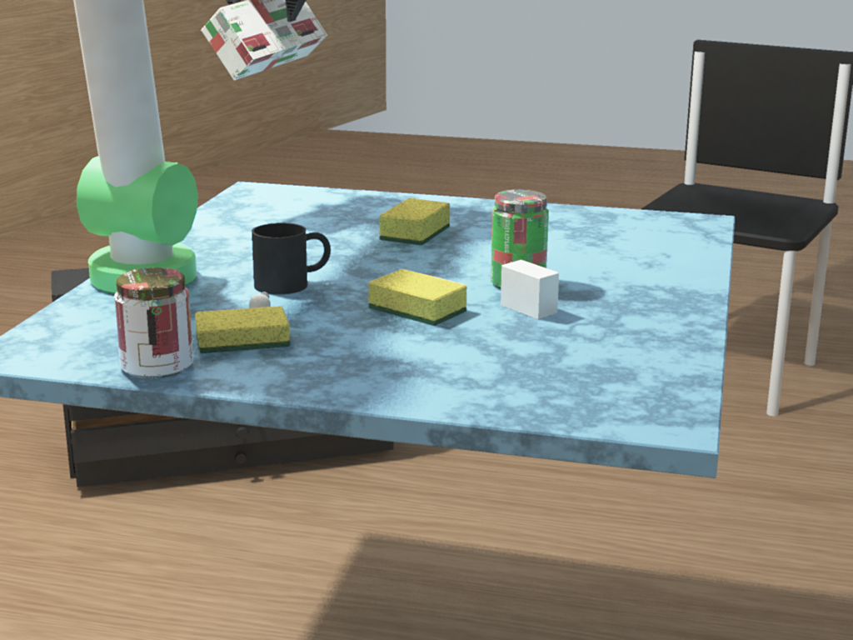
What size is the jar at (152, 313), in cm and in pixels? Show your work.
Real span ≈ 12.7 cm
Edges: (149, 267), (158, 378)
Span in pixels = √((158 − 149)² + (378 − 267)²) = 111 px
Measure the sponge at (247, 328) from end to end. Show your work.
Real span ≈ 11.0 cm
Edges: (196, 332), (289, 325)
Span in pixels = √((289 − 196)² + (332 − 325)²) = 93 px
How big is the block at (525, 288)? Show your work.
Real span ≈ 7.5 cm
Edges: (502, 288), (557, 290)
Span in pixels = √((557 − 502)² + (290 − 288)²) = 55 px
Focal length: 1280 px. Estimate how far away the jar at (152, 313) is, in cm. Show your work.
Depth = focal length × real span / span in pixels = 1280 × 12.7 / 111 = 146.5 cm
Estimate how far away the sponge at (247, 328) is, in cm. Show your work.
Depth = focal length × real span / span in pixels = 1280 × 11.0 / 93 = 151.4 cm
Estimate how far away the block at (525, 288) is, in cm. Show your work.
Depth = focal length × real span / span in pixels = 1280 × 7.5 / 55 = 174.5 cm
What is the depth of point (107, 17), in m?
1.580
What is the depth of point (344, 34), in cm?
632.4
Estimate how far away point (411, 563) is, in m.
2.545
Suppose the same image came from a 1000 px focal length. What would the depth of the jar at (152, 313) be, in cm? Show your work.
Depth = focal length × real span / span in pixels = 1000 × 12.7 / 111 = 114.4 cm
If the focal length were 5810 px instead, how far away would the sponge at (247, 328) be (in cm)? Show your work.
Depth = focal length × real span / span in pixels = 5810 × 11.0 / 93 = 687.2 cm
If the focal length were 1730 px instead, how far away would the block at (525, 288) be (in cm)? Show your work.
Depth = focal length × real span / span in pixels = 1730 × 7.5 / 55 = 235.9 cm
